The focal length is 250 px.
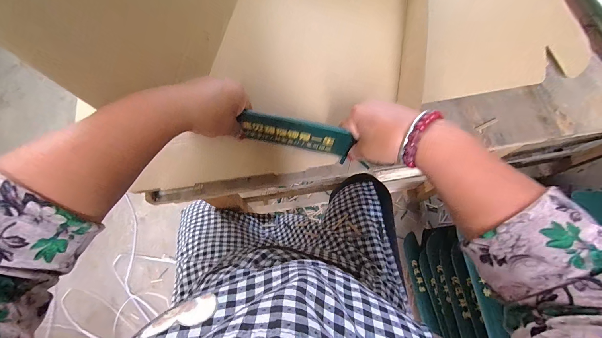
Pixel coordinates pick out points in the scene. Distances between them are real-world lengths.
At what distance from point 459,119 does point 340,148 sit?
26.0 centimetres

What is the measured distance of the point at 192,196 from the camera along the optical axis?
436 mm

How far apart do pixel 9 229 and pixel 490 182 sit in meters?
0.366

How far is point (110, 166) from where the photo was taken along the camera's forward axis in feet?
0.721

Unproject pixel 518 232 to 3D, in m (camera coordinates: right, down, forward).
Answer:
(0.176, 0.052, 0.205)

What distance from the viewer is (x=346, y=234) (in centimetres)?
53.0

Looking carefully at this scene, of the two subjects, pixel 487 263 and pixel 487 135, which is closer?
pixel 487 263

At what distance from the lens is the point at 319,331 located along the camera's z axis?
142 millimetres

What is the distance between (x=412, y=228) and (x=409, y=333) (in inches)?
37.21

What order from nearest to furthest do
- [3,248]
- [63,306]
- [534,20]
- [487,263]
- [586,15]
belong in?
[3,248], [487,263], [534,20], [586,15], [63,306]

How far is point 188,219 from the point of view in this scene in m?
0.641

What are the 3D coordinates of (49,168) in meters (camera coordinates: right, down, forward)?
(-0.193, 0.000, 0.195)

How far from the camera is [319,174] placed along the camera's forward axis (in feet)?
1.444

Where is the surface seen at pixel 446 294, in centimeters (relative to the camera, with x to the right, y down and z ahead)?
(44.7, 38.8, 78.0)

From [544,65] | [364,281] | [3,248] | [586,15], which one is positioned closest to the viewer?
[3,248]

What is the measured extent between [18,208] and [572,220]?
40.4 cm

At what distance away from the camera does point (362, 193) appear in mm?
593

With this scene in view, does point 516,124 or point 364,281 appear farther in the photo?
point 516,124

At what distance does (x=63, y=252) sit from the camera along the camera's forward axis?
20.3cm

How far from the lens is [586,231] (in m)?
0.192

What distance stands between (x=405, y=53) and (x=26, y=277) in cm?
51.6

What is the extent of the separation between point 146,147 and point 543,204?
34.4 cm
